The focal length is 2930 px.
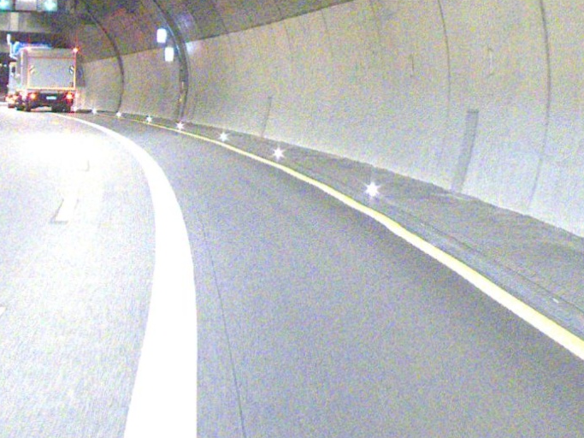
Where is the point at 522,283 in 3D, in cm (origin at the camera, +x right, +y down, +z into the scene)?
(172, 48, 2189)

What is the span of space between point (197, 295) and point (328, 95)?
48898mm

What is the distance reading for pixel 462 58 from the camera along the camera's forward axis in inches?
1689

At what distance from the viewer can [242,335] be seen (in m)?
17.4

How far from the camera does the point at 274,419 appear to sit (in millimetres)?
13099

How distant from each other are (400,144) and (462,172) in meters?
10.2

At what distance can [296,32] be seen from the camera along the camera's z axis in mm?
76845

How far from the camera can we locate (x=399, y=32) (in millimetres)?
52667

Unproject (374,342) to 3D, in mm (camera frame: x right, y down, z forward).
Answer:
(485, 724, 17327)

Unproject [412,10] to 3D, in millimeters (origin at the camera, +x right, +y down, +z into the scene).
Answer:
(2027, -3466, 49053)

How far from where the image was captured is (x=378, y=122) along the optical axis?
2236 inches

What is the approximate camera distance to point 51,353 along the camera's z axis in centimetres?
1615

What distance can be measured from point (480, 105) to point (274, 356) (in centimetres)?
2484

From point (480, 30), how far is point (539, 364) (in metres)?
24.3

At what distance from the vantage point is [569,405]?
1415 centimetres

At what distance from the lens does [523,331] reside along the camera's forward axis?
1808cm
